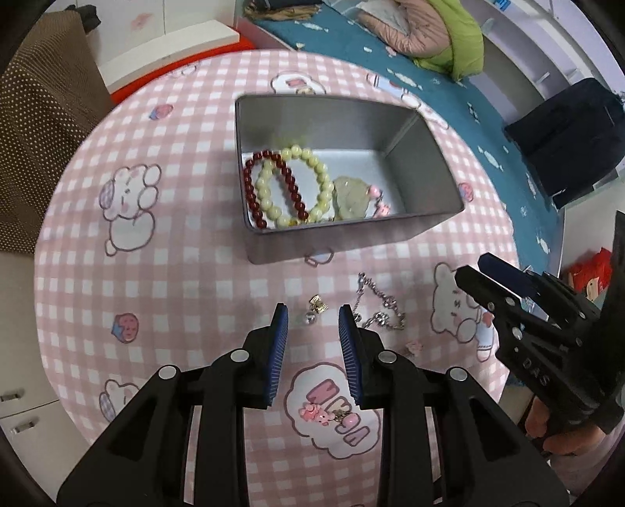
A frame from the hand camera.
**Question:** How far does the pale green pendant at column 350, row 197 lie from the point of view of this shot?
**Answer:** 189 millimeters

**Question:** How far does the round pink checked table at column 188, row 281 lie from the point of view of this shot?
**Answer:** 151 millimeters

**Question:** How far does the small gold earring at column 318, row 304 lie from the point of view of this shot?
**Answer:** 170 millimeters

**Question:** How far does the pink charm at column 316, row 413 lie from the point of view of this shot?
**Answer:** 146 millimeters

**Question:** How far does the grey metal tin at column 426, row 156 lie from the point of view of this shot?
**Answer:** 168 millimeters

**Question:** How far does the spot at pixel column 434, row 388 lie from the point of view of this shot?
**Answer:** 63 millimeters

